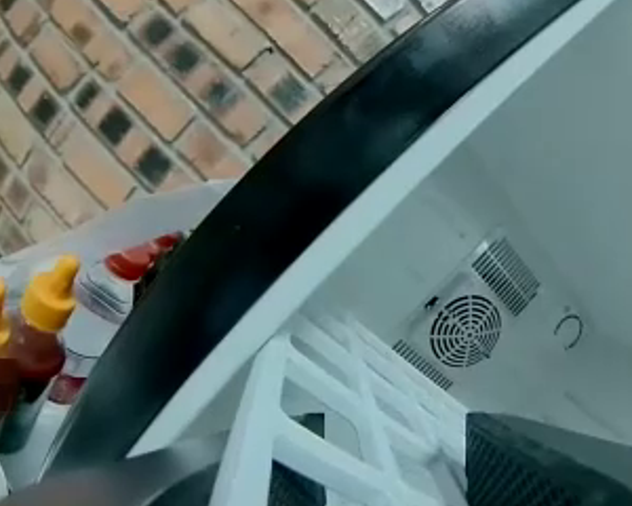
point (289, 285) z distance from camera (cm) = 7.6
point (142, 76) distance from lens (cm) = 37.5
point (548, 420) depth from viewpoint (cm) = 28.5
